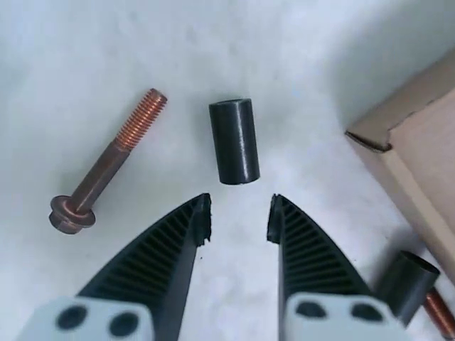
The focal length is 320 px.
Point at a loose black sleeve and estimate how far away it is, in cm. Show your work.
Pixel: (234, 140)
Endpoints: (229, 100), (240, 184)
Apparent size = sqrt((240 - 229)**2 + (184 - 100)**2) = 85 px
Physical size ~ 3.8 cm
Depth = focal length * physical size / apparent size = 320 * 3.8 / 85 = 14.3 cm
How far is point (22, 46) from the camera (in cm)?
15.3
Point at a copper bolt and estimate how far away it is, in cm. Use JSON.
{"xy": [107, 170], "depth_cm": 15.2}
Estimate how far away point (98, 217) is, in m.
0.167
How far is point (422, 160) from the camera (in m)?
0.147
